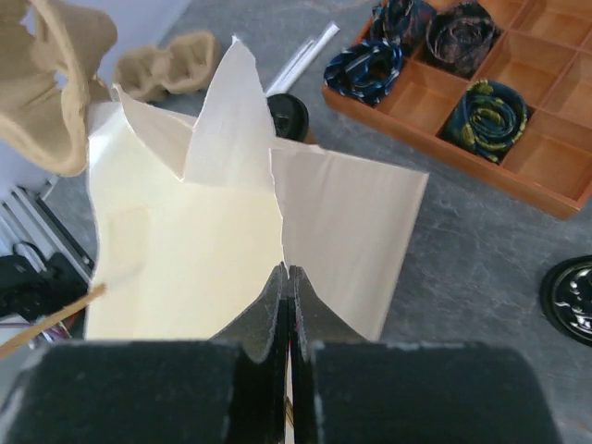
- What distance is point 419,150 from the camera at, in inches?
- 19.4 inches or so.
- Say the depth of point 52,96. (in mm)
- About 204 millimetres.
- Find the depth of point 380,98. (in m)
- Point 380,98 sits about 0.469 metres away.
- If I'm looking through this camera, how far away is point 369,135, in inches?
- Estimated at 20.6 inches.
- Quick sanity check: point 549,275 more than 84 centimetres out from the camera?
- no
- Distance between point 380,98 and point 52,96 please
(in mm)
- Estimated: 375 millimetres.
